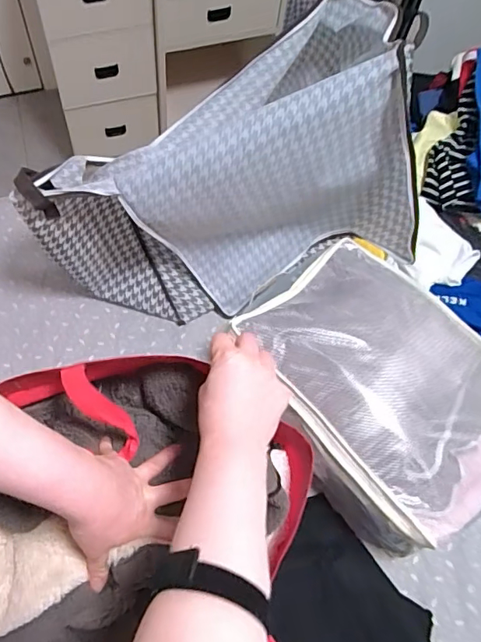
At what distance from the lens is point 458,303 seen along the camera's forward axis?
101.3 centimetres

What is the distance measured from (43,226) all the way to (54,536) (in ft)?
1.589

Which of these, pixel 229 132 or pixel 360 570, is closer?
pixel 229 132

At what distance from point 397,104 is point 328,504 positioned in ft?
2.104

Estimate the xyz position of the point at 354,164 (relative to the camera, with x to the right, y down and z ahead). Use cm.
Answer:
(17.6, -25.7, 82.7)

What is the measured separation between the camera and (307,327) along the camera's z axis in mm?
803

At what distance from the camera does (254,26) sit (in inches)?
60.53

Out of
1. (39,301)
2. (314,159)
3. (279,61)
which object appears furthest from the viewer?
(39,301)

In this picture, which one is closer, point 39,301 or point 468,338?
point 468,338

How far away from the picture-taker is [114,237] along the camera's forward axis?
2.952ft

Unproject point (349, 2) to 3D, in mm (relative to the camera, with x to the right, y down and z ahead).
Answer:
(183, -566, 891)

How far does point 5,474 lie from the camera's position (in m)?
0.335

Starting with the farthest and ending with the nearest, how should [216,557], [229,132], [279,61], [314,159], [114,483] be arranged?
[279,61] → [314,159] → [229,132] → [114,483] → [216,557]

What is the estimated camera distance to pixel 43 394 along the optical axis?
0.528 meters

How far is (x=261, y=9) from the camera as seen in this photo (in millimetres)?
1496

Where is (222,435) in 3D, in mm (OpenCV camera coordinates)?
(-19, 96, 419)

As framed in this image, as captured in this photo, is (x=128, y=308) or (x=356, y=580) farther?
(x=128, y=308)

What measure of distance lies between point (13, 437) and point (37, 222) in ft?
1.596

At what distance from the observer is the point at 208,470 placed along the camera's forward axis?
395 mm

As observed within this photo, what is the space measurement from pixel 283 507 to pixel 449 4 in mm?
1696

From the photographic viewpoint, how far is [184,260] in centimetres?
96.1

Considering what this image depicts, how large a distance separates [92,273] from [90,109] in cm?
93.4

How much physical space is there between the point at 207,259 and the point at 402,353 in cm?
39.4
